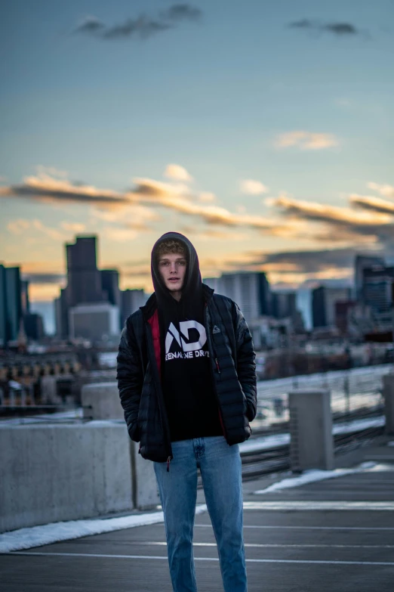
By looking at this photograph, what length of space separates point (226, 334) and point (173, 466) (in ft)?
2.37

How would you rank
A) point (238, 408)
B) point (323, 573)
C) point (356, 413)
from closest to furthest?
point (238, 408) < point (323, 573) < point (356, 413)

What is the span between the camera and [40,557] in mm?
6773

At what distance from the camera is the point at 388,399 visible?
17.8 m

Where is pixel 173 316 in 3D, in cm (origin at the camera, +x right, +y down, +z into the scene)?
(-12, 11, 417)

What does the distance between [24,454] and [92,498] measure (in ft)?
3.27

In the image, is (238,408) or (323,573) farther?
(323,573)

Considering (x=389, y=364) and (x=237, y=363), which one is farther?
(x=389, y=364)

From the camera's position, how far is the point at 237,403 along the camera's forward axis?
3.99 m

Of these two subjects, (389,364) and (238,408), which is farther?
(389,364)

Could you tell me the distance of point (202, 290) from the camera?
4270 mm

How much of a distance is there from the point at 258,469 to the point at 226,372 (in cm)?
1145

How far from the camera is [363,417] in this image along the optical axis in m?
25.9

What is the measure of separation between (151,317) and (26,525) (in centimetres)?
442

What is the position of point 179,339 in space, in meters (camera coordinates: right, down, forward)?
(-0.09, 0.22, 4.09)

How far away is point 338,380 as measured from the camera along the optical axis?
95.1 ft

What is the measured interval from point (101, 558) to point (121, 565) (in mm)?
325

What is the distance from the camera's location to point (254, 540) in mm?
7211

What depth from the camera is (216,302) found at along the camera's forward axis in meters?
4.20

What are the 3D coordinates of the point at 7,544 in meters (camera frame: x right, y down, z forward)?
(-1.68, 2.21, 7.11)

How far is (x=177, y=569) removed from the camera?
405 centimetres

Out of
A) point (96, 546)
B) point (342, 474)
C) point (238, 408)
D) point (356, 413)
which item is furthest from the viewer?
point (356, 413)

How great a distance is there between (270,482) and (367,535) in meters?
3.98
